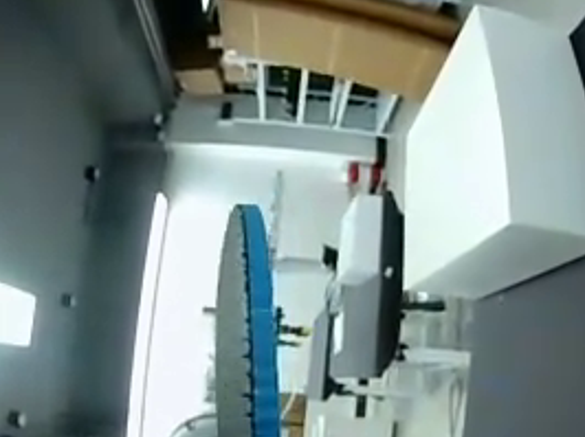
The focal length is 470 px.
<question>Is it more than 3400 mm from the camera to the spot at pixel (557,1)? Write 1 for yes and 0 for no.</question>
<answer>0</answer>
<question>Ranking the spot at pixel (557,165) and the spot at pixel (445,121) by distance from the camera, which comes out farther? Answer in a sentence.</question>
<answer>Of the two, the spot at pixel (557,165) and the spot at pixel (445,121), the farther is the spot at pixel (445,121).</answer>
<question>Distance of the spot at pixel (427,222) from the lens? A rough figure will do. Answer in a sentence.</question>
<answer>In this image, the depth of the spot at pixel (427,222) is roughly 684 mm.</answer>
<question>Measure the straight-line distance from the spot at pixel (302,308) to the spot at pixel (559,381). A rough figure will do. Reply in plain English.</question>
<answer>Straight-line distance, the spot at pixel (302,308) to the spot at pixel (559,381): 3760 mm.</answer>
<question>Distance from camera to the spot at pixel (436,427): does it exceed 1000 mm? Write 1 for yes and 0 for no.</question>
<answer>1</answer>
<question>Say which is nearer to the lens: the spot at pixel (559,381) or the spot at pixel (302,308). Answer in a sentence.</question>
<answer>Of the spot at pixel (559,381) and the spot at pixel (302,308), nearest the camera position is the spot at pixel (559,381).</answer>
